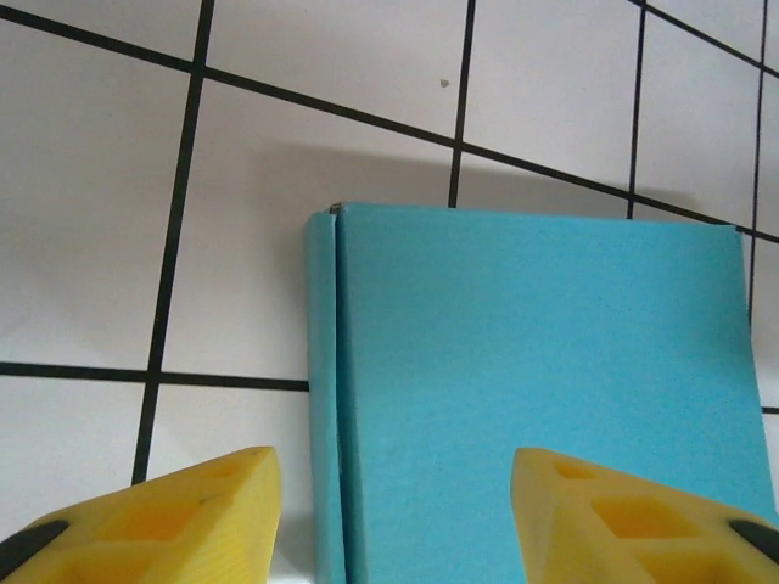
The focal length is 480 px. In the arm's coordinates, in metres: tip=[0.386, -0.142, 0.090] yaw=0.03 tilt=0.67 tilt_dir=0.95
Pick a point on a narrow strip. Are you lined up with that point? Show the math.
Narrow strip: at (321, 402)
Spot straight below the gripper: (292, 406)
Offset right in the image ≈ 0.004 m
Offset up in the image ≈ 0.004 m
Image right, in the arm's axes = (cos(yaw), sin(yaw)) = (cos(0.03), sin(0.03)) = (1.000, 0.030)
Image up, in the arm's axes = (-sin(yaw), cos(yaw)) = (-0.030, 1.000)
Move = offset right × image right + offset up × image up = 0.004 × (1.000, 0.030) + 0.004 × (-0.030, 1.000) = (0.004, 0.004) m
Goal = tip + move = (0.386, -0.142) + (0.004, 0.004) = (0.390, -0.138) m
Distance to move = √(0.004² + 0.004²) = 0.006 m
Lined up (within 0.02 m)? 0.006 < 0.02, so yes
